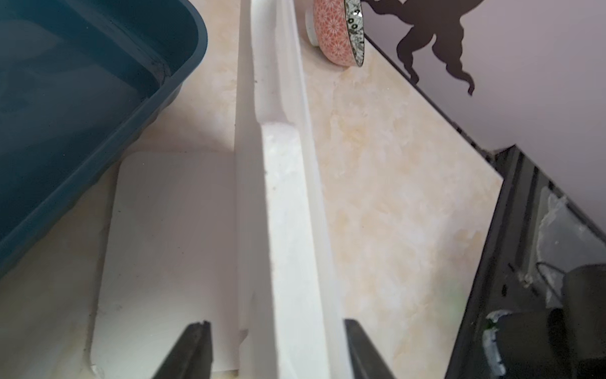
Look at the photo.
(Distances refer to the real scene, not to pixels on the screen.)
Q: I'd like to know the distance between pixel <483, 240> and pixel <83, 180>.
A: Best guess: 430 millimetres.
Q: From the camera, how far is pixel <379, 167>?
A: Its depth is about 406 millimetres.
Q: Compare pixel <0, 306> with pixel <542, 293>: which one is closer to the camera?
A: Pixel <0, 306> is closer to the camera.
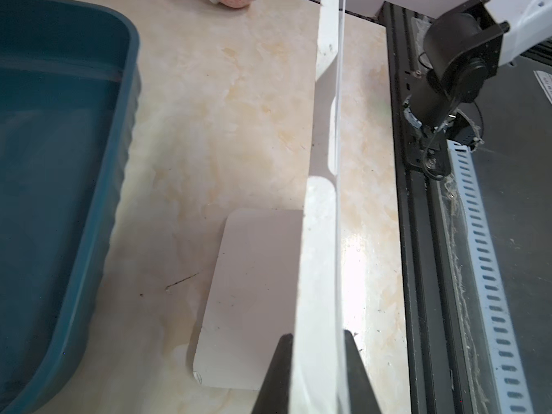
Q: I'd like to know the distance between pixel <142, 218> and pixel <49, 372>.
A: Best guess: 140 millimetres.
Q: From the camera, how far is pixel <482, 385>?
A: Its depth is about 256 millimetres.
Q: Compare pixel <320, 319> with pixel <217, 282>: which one is closer to the camera?
A: Pixel <320, 319> is closer to the camera.
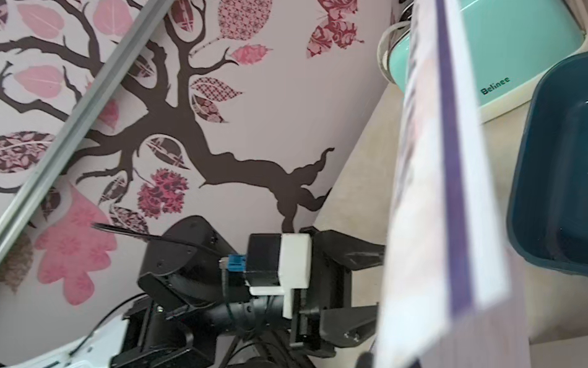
Q: I'd like to know the distance between pixel <8, 186> and pixel <293, 255>.
A: Best guess: 599 millimetres.
Q: From the camera, how far is pixel <320, 62>?
A: Its depth is about 898 millimetres.
Q: Compare pixel <266, 284> with pixel <171, 321>: which one is closer to the camera?
A: Pixel <266, 284> is closer to the camera.
